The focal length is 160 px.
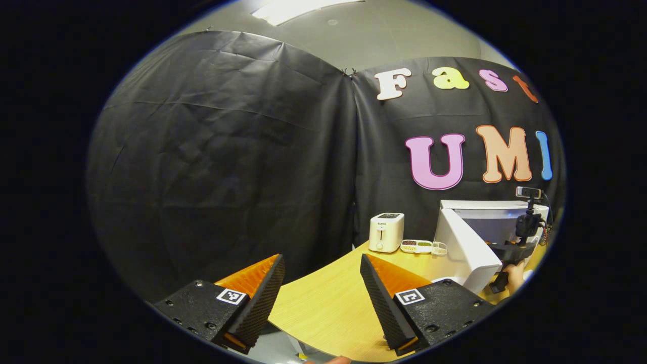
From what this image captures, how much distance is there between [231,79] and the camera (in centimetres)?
40.8

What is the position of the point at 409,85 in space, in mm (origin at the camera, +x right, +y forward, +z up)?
(530, 696, 685)

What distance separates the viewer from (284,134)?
58.3 centimetres

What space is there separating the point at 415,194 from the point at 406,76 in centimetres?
84.6

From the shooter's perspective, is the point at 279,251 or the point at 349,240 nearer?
the point at 279,251

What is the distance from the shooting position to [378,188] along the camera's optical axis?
85.5cm

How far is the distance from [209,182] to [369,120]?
0.921 meters

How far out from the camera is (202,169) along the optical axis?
0.386 m

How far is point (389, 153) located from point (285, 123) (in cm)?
57.0

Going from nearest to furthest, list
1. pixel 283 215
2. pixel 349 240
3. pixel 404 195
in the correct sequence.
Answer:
1. pixel 283 215
2. pixel 404 195
3. pixel 349 240

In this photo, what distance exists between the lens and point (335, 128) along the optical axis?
2.596 feet

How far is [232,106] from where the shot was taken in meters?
0.431

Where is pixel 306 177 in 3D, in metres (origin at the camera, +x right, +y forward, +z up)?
(-0.062, 0.655, 0.037)

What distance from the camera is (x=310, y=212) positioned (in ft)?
2.176

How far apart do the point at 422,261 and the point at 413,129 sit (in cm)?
71.1

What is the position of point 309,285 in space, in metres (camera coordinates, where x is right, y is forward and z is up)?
(-0.033, 0.359, -0.310)

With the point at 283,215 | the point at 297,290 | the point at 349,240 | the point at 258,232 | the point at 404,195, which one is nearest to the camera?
the point at 297,290

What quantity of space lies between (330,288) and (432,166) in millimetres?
726

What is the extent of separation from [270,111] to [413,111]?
0.731 metres

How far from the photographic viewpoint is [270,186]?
54.5 cm

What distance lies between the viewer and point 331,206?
766 mm

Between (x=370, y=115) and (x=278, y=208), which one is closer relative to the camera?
(x=278, y=208)

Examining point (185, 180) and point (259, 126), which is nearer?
point (185, 180)
